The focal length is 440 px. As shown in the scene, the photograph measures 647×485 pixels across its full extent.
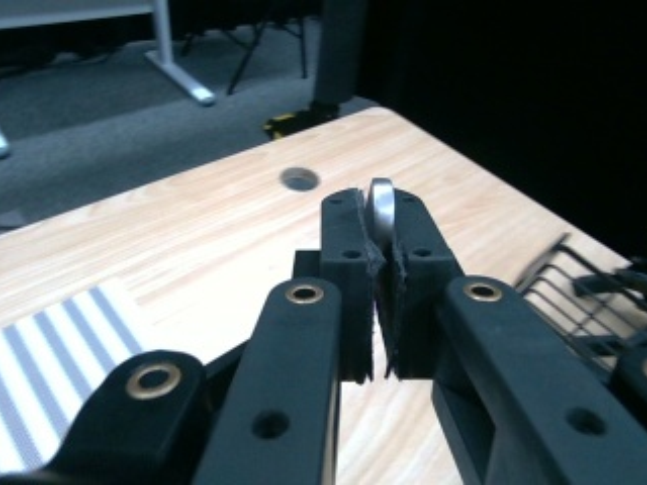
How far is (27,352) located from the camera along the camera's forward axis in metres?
0.355

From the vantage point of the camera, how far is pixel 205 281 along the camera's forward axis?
42.5 centimetres

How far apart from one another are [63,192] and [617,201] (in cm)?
159.5

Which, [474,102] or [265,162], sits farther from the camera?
[474,102]

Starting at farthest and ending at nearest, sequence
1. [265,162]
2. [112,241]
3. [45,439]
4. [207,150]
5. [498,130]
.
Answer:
[207,150] > [498,130] > [265,162] > [112,241] > [45,439]

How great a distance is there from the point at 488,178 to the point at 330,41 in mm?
1109

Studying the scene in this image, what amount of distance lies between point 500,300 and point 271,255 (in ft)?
1.294

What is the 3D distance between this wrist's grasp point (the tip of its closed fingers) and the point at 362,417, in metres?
0.284

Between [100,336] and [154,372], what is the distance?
355 millimetres

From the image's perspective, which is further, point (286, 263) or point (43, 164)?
point (43, 164)

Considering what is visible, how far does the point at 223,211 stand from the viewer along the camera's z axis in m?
0.498

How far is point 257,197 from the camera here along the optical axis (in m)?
0.522

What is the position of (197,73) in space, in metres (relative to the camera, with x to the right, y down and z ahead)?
(-0.592, -0.794, 2.085)

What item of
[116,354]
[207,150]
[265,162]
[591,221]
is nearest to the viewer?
[116,354]

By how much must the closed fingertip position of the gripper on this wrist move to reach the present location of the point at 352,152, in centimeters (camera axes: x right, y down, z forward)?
(3.2, -12.2, 50.8)

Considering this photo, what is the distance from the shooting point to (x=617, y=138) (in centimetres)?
98.6

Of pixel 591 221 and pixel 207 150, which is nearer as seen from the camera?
pixel 591 221

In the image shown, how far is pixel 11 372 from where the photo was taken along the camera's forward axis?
0.342m

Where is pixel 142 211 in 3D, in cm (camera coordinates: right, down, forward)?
(-19.5, -3.4, 48.1)

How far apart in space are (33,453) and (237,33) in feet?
8.330

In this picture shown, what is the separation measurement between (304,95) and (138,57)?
81.8 centimetres

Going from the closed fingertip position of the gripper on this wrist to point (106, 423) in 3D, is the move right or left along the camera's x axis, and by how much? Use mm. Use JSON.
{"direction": "left", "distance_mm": 35}

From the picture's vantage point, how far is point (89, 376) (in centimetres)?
34.7

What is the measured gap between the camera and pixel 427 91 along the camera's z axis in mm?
1410

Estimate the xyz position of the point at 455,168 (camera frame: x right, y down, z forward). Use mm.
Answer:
(191, -106, 623)

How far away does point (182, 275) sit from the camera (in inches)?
16.82

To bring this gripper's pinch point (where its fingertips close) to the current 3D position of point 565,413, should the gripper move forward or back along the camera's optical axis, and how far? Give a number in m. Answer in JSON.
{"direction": "back", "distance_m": 0.056}
